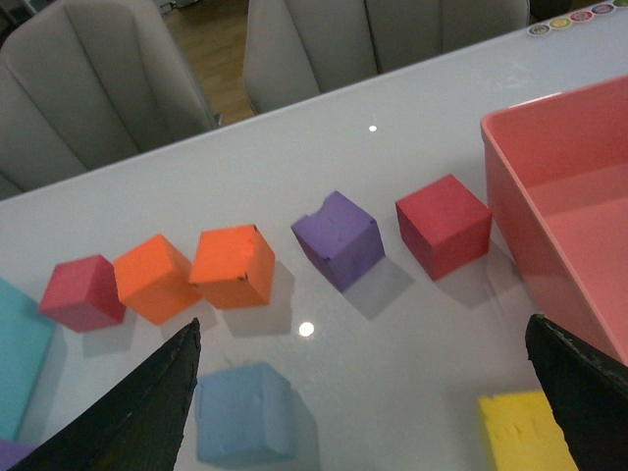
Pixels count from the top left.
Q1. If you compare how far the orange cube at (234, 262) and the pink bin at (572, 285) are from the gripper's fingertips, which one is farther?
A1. orange cube

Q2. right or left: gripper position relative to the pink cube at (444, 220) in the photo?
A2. left

